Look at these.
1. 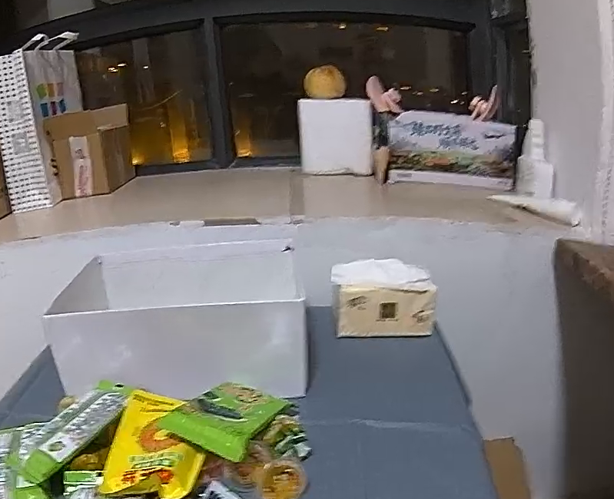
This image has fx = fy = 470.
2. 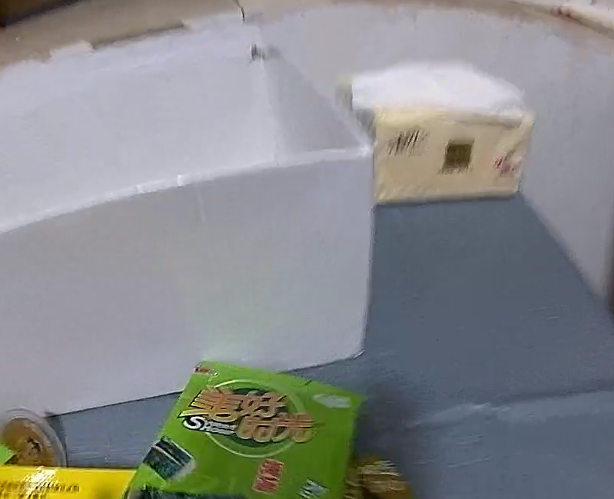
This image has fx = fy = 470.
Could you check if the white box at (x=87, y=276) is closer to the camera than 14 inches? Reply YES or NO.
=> YES
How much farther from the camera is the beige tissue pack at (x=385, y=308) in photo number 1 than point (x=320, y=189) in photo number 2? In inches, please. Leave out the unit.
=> 17.6
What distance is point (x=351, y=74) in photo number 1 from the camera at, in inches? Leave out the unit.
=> 47.8
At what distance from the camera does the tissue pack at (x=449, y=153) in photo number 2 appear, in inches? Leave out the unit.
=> 13.1
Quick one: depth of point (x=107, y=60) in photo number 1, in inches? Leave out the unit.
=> 46.2
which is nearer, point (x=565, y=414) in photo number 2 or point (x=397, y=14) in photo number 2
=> point (x=565, y=414) in photo number 2
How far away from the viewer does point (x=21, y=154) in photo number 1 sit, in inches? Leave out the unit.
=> 37.0
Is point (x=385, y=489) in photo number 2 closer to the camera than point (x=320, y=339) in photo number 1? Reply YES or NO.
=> YES
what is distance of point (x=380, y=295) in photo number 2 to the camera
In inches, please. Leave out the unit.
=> 11.1
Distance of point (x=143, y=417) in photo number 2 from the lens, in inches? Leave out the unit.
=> 8.5
